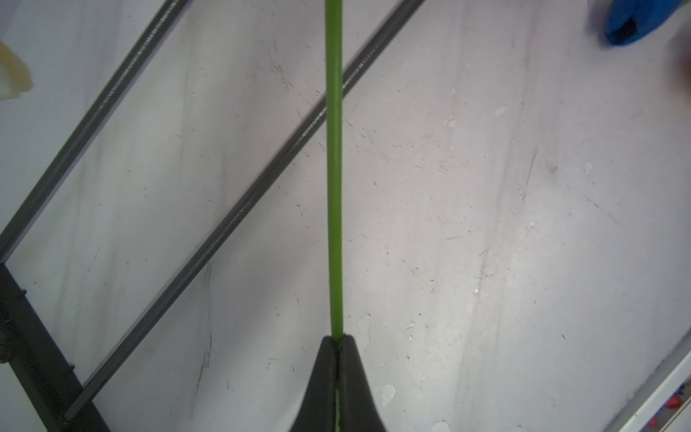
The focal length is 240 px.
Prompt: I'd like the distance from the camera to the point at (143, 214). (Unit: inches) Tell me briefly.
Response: The distance between the lens and the point at (143, 214) is 10.0 in.

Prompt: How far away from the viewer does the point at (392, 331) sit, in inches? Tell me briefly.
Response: The distance between the lens and the point at (392, 331) is 8.0 in.

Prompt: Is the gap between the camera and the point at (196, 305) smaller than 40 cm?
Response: yes

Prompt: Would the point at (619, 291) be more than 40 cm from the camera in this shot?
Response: no

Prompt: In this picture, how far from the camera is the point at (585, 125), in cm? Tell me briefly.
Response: Relative to the camera, the point at (585, 125) sits at a depth of 18.2 cm.

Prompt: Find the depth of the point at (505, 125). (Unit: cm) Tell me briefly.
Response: The camera sees the point at (505, 125) at a depth of 19.2 cm.

